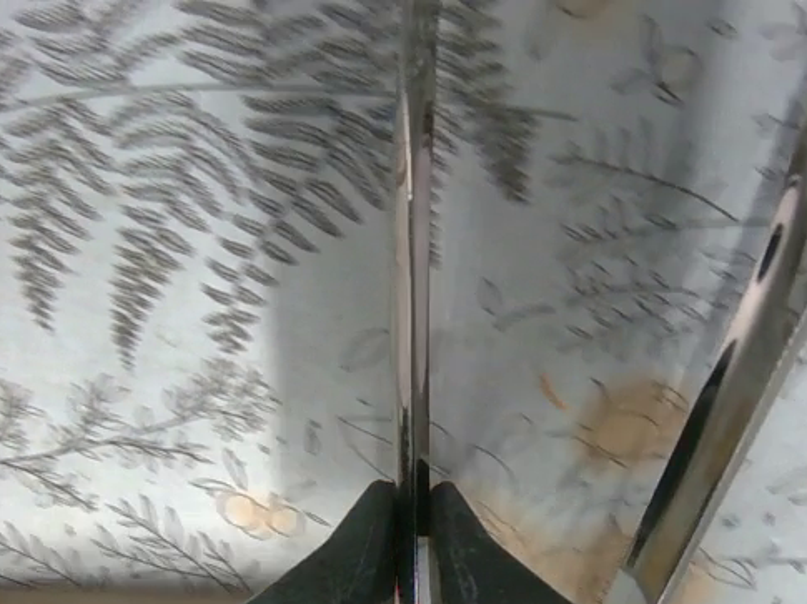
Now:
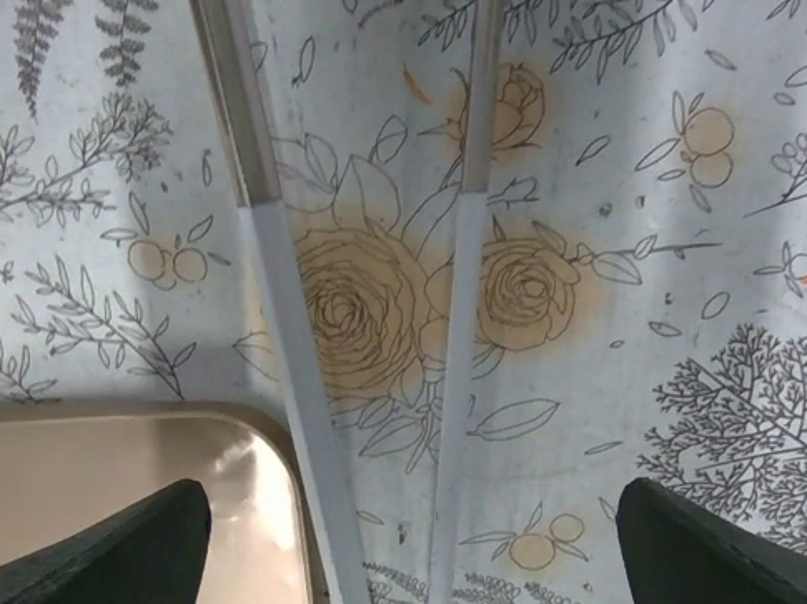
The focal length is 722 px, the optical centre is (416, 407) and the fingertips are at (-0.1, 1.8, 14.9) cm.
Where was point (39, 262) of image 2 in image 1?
[124, 498]
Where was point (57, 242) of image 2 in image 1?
[145, 483]
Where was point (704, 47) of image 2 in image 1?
out of view
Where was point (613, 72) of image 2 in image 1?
[766, 402]
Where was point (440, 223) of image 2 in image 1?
[559, 515]
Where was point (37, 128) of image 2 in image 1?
[131, 380]
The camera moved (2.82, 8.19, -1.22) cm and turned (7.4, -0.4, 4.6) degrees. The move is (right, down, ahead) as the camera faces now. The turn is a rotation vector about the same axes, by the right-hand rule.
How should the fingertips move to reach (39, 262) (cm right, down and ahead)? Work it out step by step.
Same point in image 1: (124, 498)
Lens distortion: small
With the camera's turn undone = (124, 498) rotated by (-7.4, 0.4, -4.6) degrees = (134, 618)
Disparity in y = 618 − 262 = 356 px
Pixels from centre = 618 − 407 = 211 px
Depth = (focal length × move down − pixels from centre × move ahead) / disparity = (722 × 8.19 − 211 × (-1.22)) / 356 = (5913.18 − (-257.42)) / 356 = 6170.6 / 356 = 17.3 cm
Right of the camera = (x − centre x) × depth / focal length = (39 − 416) × 17.3 / 722 = -9.0 cm
Down from the camera = (y − centre y) × depth / focal length = (262 − 407) × 17.3 / 722 = -3.5 cm
From the fingertips = (right, down, depth) − fingertips = (-9.0, -3.5, 17.3) − (-0.1, 1.8, 14.9) = (-8.9, -5.3, 2.4) cm
Between the fingers? no
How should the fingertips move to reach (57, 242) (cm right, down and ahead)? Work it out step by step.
Same point in image 1: (145, 483)
Lens distortion: small
With the camera's turn undone = (145, 483) rotated by (-7.4, 0.4, -4.6) degrees = (155, 601)
Disparity in y = 601 − 242 = 359 px
Pixels from centre = 601 − 407 = 194 px
Depth = (focal length × move down − pixels from centre × move ahead) / disparity = (722 × 8.19 − 194 × (-1.22)) / 359 = (5913.18 − (-236.68)) / 359 = 6149.86 / 359 = 17.1 cm
Right of the camera = (x − centre x) × depth / focal length = (57 − 416) × 17.1 / 722 = -8.5 cm
Down from the camera = (y − centre y) × depth / focal length = (242 − 407) × 17.1 / 722 = -3.9 cm
From the fingertips = (right, down, depth) − fingertips = (-8.5, -3.9, 17.1) − (-0.1, 1.8, 14.9) = (-8.4, -5.7, 2.2) cm
Between the fingers? no
